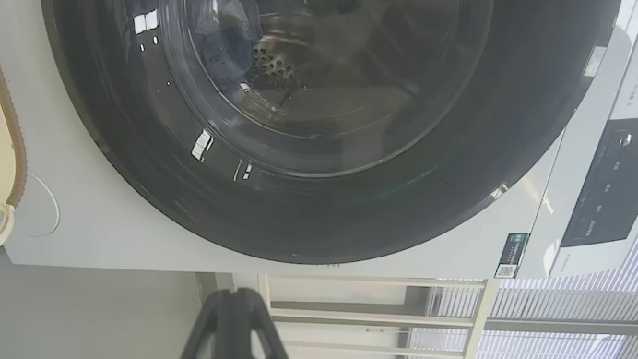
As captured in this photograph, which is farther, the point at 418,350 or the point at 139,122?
the point at 418,350

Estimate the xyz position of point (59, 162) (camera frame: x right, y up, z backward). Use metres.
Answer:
(-0.285, 0.019, -0.464)

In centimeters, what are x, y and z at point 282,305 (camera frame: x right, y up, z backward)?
(-13.3, -47.4, -165.2)

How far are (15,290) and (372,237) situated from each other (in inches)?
20.03

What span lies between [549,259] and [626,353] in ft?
4.901

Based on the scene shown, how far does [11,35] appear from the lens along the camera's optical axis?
0.398m

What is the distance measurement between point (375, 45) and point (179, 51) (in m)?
0.188

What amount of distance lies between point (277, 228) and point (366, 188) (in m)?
0.097

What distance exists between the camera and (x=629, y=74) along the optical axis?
43.7cm

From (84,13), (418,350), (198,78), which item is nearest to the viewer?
(84,13)

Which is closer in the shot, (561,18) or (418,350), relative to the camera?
(561,18)

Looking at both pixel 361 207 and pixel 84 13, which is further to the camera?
pixel 361 207

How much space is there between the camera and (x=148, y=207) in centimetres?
49.2

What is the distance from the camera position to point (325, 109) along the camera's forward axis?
0.478m

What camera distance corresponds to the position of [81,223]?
50.4 centimetres

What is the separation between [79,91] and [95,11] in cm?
7.2

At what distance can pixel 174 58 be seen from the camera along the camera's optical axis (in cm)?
42.7

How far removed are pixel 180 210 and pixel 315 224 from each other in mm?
138

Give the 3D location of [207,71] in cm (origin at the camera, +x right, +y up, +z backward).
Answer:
(-11.6, 11.2, -47.1)

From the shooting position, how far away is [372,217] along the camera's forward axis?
1.508 feet

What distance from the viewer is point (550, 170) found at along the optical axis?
0.477 meters

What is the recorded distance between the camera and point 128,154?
1.345 feet

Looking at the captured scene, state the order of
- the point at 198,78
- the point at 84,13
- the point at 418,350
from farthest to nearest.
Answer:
the point at 418,350, the point at 198,78, the point at 84,13
